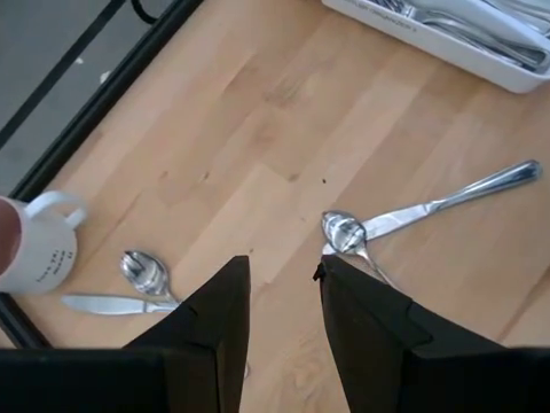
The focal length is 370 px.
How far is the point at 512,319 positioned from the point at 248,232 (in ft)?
0.837

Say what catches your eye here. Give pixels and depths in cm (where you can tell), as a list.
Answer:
- knife (107,304): 39.4 cm
- white mug (8,248)
- spoon (347,233): 37.7 cm

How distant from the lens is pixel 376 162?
0.394 metres

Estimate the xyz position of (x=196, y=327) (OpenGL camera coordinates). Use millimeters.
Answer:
(-14, -21, -63)

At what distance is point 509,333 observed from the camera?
33.7cm

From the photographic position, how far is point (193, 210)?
1.352 feet

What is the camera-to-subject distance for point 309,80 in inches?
16.93

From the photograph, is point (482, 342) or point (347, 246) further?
point (347, 246)

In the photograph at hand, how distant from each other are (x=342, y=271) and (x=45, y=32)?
212.6 centimetres

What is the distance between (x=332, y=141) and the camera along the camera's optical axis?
408mm

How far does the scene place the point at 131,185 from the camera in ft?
1.417

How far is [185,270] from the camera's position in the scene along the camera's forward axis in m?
0.397

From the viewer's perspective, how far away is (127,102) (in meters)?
0.462

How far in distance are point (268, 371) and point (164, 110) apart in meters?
0.321

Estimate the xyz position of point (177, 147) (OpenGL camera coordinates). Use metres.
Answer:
(-0.117, 0.070, -0.435)

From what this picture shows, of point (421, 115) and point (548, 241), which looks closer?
point (548, 241)

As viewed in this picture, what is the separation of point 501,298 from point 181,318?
36.0 centimetres

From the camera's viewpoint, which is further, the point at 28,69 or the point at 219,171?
the point at 28,69
